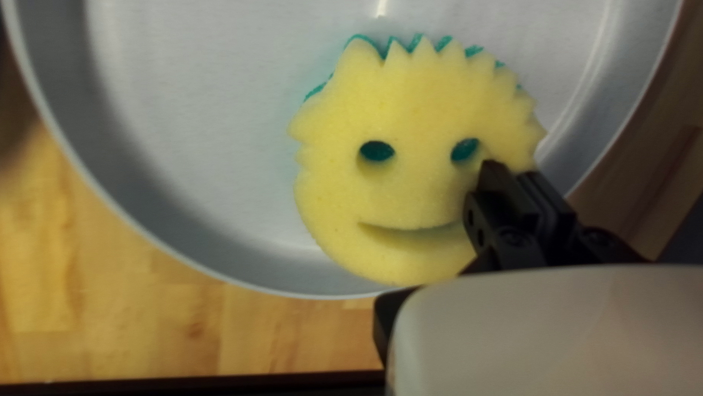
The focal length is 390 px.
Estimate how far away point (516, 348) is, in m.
0.06
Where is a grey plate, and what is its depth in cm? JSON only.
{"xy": [172, 80], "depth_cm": 15.8}
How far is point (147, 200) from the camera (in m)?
0.17
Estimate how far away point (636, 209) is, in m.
0.25
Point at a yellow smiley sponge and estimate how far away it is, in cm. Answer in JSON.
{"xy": [418, 110], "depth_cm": 13.9}
